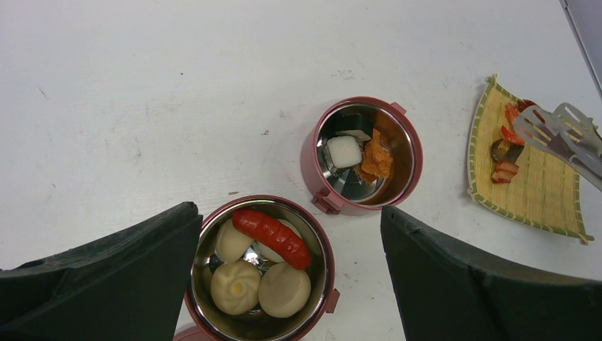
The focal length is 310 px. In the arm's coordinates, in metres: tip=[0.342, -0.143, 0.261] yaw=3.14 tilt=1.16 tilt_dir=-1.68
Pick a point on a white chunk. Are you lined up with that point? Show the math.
White chunk: pixel (343, 147)
Where the gripper would land, going straight down: (256, 232)
Offset right in the picture ≈ 0.114 m
Offset up in the picture ≈ 0.115 m
Picture right, in the arm's axes = (cos(yaw), sin(yaw)) = (cos(3.14), sin(3.14)) = (-1.000, 0.002)
Picture up, in the arm's axes = (-sin(yaw), cos(yaw)) = (-0.002, -1.000)
Move = offset right × picture right + offset up × picture up = 0.114 × (-1.000, 0.002) + 0.115 × (-0.002, -1.000) = (-0.114, -0.115) m
New position = tip + move = (0.342, -0.143) + (-0.114, -0.115) = (0.228, -0.258) m
Distance to move = √((-0.114)² + (-0.115)²) = 0.162 m
Lined up (within 0.02 m)? 0.162 ≥ 0.02, so no
